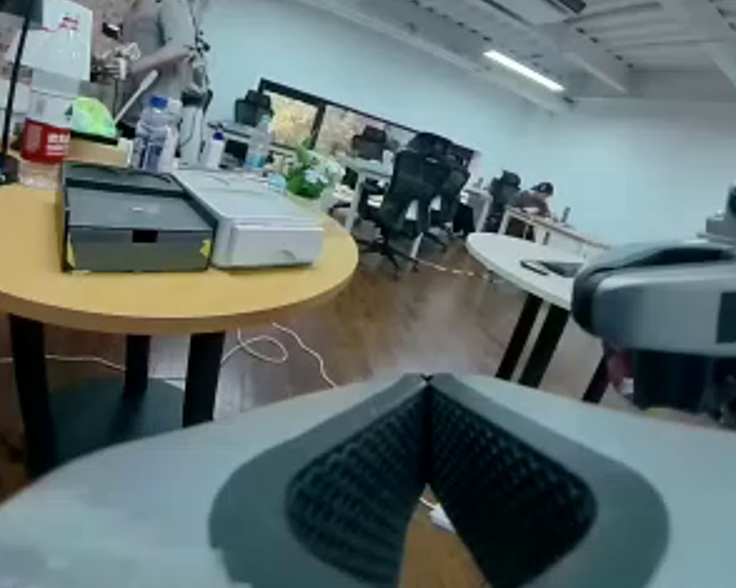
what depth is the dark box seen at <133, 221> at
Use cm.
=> 45.8 centimetres
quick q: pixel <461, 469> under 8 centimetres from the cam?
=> no
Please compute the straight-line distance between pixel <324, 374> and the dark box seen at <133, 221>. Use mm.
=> 1440 millimetres
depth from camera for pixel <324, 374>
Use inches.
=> 71.7 inches
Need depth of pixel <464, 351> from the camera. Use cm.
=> 241.5 centimetres
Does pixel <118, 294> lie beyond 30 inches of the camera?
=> no
